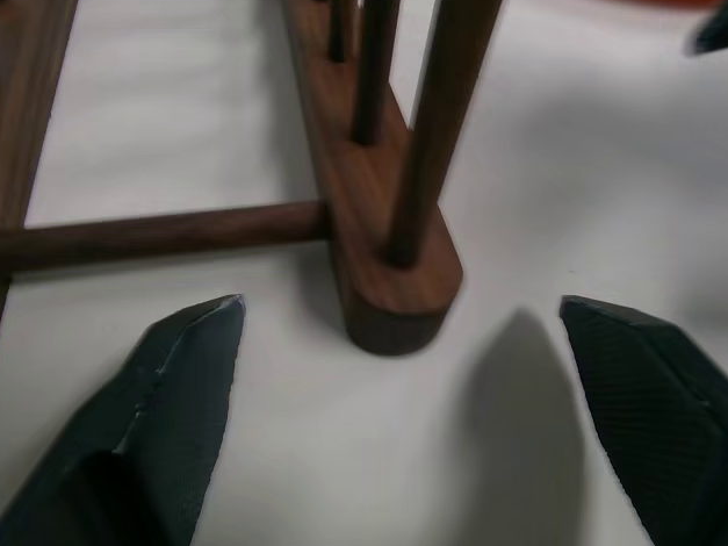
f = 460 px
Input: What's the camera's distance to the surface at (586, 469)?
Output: Estimated at 9.3 cm.
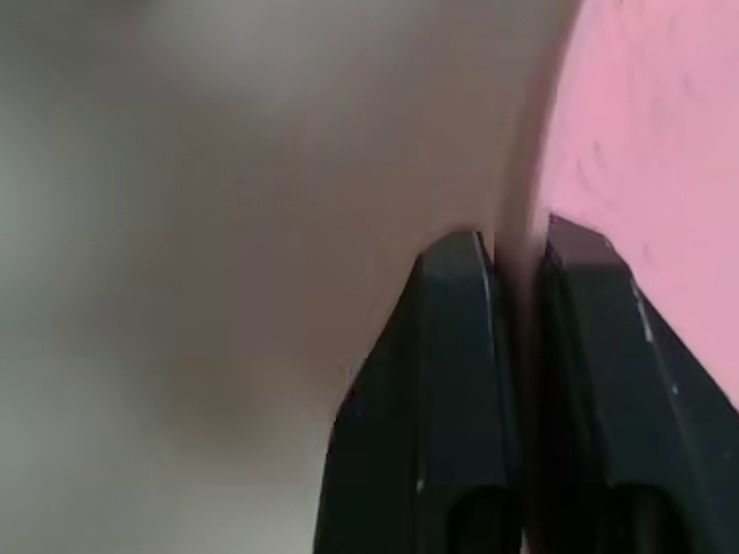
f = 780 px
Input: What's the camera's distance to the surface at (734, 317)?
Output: Estimated at 13.4 cm.
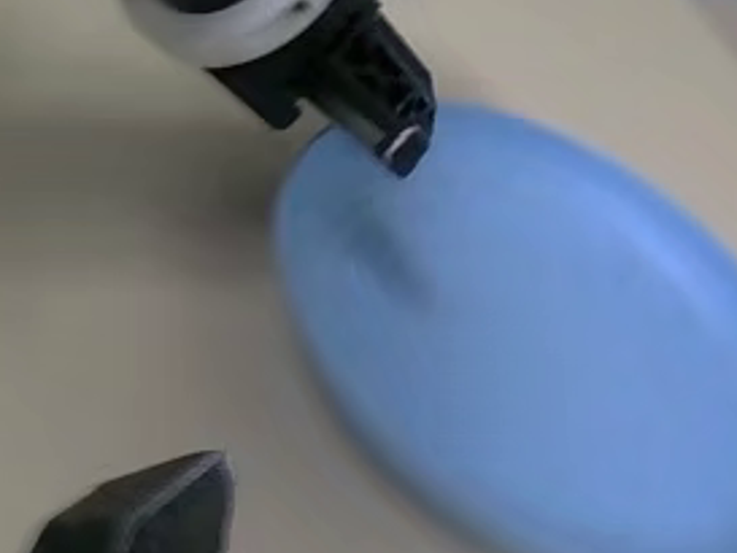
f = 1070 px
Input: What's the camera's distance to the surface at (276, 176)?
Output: Estimated at 34.6 cm.
